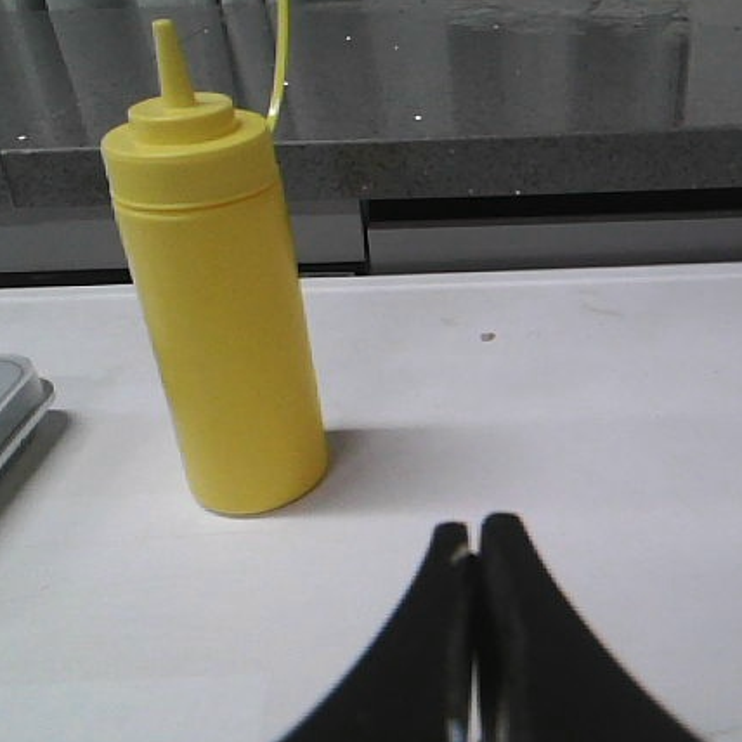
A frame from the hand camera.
Aiming the tool tip at the bottle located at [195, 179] without moving forward requires 10cm left and 2cm up.
The forward distance from the fingertips along the tool axis to the bottle is 20cm.
